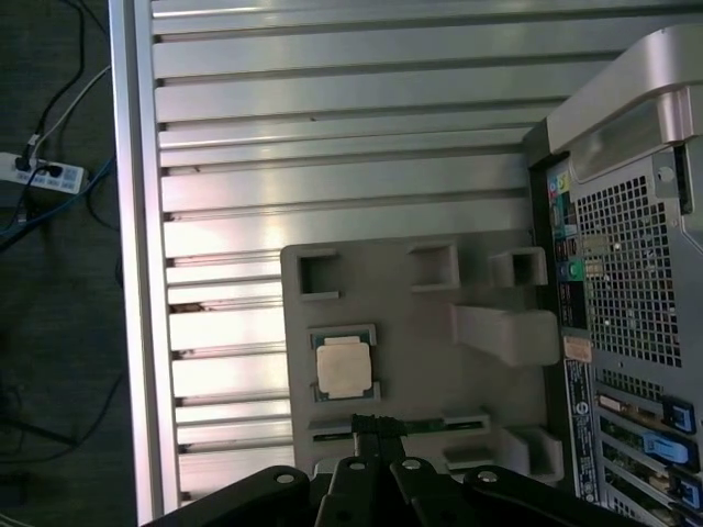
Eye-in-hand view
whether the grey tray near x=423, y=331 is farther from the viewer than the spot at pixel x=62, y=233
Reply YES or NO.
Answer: NO
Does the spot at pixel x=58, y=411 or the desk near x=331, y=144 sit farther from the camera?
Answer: the spot at pixel x=58, y=411
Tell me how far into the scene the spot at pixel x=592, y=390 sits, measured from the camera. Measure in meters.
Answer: about 0.341 m
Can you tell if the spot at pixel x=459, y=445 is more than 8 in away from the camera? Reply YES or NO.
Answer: YES
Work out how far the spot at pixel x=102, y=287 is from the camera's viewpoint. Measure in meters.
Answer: about 1.168 m
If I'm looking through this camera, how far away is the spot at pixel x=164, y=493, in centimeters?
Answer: about 36.4 cm
